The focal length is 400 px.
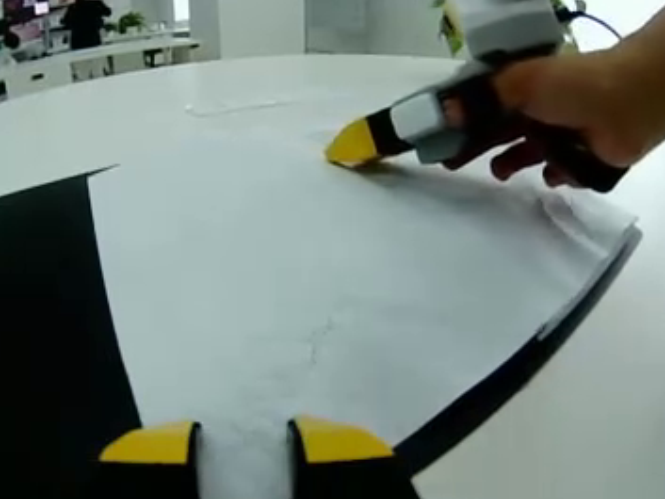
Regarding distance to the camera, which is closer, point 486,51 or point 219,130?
point 486,51

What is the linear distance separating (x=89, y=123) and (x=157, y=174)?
0.825 ft

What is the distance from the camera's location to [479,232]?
224mm

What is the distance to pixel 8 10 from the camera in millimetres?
2722

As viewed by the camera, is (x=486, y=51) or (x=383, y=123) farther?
(x=383, y=123)

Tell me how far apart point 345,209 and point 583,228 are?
170mm

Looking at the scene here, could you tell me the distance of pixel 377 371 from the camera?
142 mm

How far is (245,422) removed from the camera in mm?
120

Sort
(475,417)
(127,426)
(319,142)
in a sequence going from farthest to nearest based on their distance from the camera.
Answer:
(319,142) > (475,417) > (127,426)

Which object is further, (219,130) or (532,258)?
(219,130)

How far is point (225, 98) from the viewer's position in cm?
52.4

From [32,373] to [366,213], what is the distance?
0.637 feet

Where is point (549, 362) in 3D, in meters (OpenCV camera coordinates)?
(0.100, 0.050, 0.156)

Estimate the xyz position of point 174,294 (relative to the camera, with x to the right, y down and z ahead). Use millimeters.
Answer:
(-72, 21, 170)

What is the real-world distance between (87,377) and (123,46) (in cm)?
272.9

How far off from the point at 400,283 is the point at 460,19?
0.504ft

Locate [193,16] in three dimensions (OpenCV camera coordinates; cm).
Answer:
(-99.3, -182.3, 254.9)

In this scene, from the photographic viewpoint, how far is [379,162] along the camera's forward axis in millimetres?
301

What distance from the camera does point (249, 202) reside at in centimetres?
24.4

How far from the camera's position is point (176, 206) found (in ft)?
0.782

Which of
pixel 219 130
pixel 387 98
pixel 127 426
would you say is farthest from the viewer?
pixel 387 98

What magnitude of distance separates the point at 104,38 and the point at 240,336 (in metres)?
4.867

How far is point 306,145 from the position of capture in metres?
0.325
